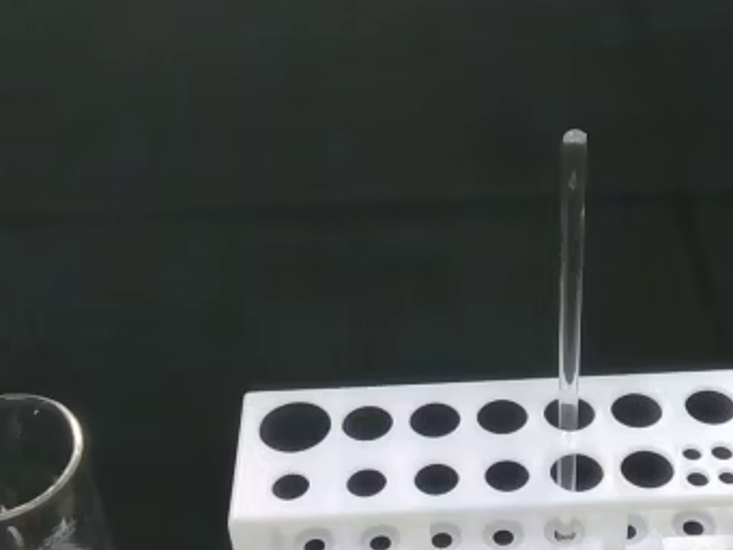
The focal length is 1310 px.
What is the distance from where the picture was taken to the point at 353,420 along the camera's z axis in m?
0.566

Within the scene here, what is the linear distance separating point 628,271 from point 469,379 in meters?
0.124

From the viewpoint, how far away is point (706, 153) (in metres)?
0.823

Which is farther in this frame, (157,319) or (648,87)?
(648,87)

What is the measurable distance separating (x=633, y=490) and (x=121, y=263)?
1.239 feet

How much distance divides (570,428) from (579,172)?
0.145 metres

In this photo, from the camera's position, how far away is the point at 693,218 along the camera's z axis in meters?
0.777

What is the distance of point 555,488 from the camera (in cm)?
51.8

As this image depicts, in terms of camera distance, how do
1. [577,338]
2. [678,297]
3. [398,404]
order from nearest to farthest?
[577,338] → [398,404] → [678,297]

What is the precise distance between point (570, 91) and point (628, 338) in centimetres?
24.3

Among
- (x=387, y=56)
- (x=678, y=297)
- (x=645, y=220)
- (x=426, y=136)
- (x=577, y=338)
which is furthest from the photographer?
(x=387, y=56)

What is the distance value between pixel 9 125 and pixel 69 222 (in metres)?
0.120

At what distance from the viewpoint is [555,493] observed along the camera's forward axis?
0.515 meters

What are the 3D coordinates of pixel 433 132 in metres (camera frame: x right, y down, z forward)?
(0.044, -0.094, 0.861)

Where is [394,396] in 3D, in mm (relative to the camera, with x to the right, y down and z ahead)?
(12, 52, 564)

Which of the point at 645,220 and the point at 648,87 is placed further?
the point at 648,87

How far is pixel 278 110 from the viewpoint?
2.926ft

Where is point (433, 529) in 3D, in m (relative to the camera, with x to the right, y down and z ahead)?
(0.027, 0.102, 0.526)

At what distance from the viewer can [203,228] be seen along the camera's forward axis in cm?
80.1

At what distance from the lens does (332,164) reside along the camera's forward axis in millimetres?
842

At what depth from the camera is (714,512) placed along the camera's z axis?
1.698 ft

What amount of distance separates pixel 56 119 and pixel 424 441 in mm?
459
